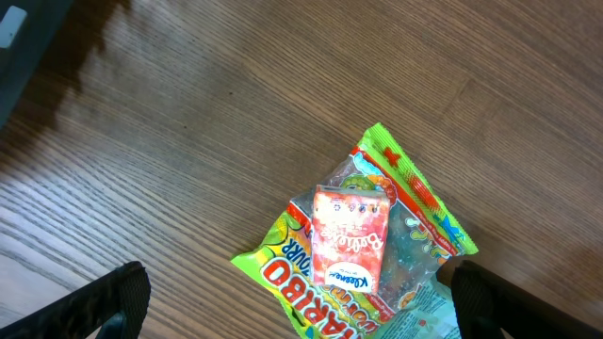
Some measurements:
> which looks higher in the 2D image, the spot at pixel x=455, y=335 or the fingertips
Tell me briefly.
In the 2D image, the fingertips appear higher than the spot at pixel x=455, y=335.
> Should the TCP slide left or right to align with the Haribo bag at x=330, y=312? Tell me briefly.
Right for the Haribo bag at x=330, y=312.
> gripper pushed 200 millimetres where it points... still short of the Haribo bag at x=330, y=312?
No
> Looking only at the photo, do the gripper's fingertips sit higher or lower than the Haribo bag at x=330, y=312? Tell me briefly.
The gripper's fingertips are higher in the photo.
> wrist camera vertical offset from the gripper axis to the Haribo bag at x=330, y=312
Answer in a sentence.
Go 142 millimetres down.
